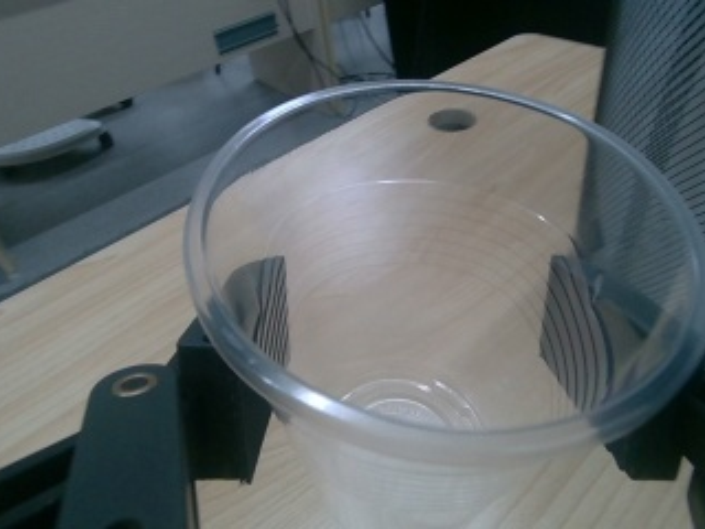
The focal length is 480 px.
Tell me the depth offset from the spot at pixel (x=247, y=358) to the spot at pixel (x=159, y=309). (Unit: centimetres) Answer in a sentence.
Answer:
The spot at pixel (x=159, y=309) is farther from the camera than the spot at pixel (x=247, y=358) by 27.9 cm.
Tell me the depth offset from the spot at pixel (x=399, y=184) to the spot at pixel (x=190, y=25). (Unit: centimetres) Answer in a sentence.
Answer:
The spot at pixel (x=190, y=25) is farther from the camera than the spot at pixel (x=399, y=184) by 117.9 cm.
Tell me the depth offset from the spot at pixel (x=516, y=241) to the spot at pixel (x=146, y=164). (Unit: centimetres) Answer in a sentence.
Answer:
The spot at pixel (x=146, y=164) is farther from the camera than the spot at pixel (x=516, y=241) by 154.0 cm.
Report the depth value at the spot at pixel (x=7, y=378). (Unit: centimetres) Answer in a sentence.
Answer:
From the viewpoint of this photo, the spot at pixel (x=7, y=378) is 31.4 cm away.
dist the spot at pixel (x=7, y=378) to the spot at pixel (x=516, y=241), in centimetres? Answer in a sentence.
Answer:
The direct distance between the spot at pixel (x=7, y=378) and the spot at pixel (x=516, y=241) works out to 32.9 cm.
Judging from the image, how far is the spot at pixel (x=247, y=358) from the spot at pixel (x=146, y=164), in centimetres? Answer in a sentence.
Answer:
As the crow flies, the spot at pixel (x=247, y=358) to the spot at pixel (x=146, y=164) is 181.9 cm.
